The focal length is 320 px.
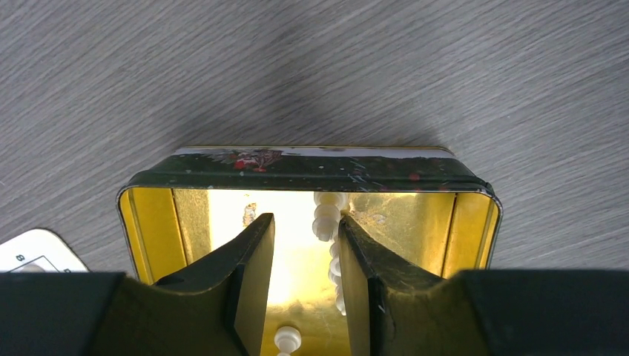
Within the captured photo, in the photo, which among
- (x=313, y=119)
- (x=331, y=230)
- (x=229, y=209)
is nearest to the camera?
(x=331, y=230)

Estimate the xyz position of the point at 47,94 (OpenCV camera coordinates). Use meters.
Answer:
(-0.154, -0.051, 0.185)

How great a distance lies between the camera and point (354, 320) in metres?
0.09

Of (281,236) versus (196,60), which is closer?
(196,60)

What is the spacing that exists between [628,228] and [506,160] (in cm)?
8.7

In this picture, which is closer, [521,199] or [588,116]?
[588,116]

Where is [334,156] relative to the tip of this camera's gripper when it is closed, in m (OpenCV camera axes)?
(0.015, -0.031, 0.018)

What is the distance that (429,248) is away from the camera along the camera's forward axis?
199 millimetres

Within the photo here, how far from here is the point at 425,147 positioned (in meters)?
0.18

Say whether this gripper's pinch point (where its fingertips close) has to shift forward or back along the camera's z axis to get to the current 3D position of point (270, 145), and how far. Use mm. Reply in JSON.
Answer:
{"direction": "forward", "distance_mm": 36}

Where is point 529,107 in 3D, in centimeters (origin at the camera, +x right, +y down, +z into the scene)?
(11.4, -3.9, 16.6)

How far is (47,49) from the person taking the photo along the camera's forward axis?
6.91 inches

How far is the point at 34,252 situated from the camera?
231mm

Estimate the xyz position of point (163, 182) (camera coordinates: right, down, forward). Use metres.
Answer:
(-0.065, 0.000, 0.140)

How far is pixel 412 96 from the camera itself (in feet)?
0.55

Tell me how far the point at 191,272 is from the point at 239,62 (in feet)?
0.41

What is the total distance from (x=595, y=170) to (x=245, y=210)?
7.91 inches

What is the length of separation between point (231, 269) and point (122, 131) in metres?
0.15

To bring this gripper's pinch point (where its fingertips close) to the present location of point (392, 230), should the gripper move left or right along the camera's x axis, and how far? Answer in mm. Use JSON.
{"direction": "right", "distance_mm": 53}

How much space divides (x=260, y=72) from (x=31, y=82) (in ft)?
0.45

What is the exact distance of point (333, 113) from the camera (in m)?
0.18

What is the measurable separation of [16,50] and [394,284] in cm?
23.2

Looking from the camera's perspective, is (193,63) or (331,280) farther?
(331,280)

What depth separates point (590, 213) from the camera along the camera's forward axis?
0.18 m

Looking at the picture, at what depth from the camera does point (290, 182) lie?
138 millimetres

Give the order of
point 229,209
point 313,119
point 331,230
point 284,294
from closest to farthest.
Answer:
point 331,230, point 313,119, point 229,209, point 284,294

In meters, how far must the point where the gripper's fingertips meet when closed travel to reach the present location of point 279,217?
0.05
